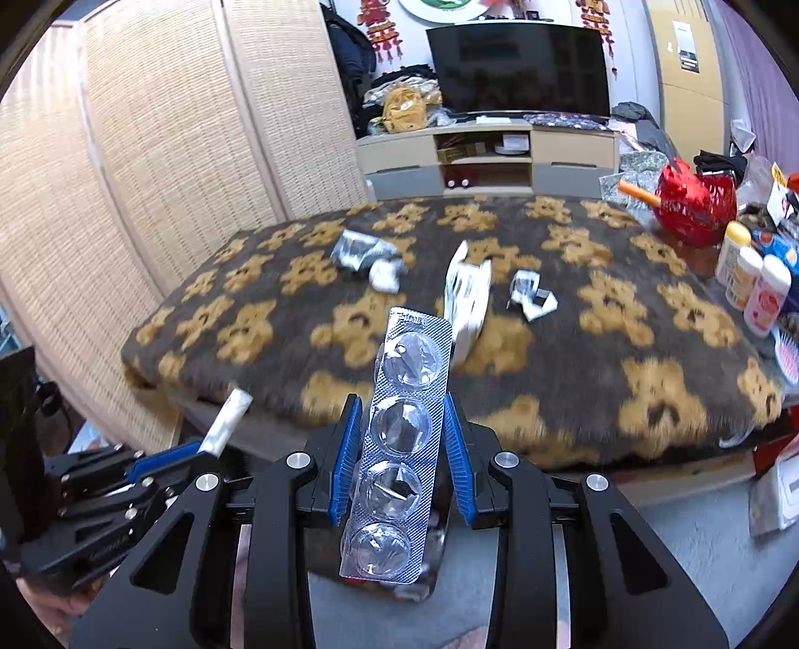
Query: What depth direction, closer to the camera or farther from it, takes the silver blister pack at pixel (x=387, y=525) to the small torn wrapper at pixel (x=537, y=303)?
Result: farther
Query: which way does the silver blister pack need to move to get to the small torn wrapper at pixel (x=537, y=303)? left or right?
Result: right
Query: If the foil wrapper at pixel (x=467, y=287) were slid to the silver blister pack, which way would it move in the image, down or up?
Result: down
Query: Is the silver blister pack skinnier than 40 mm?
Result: yes
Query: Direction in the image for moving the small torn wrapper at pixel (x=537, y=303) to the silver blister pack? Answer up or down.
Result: down
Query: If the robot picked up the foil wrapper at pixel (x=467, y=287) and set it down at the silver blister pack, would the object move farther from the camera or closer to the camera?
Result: closer
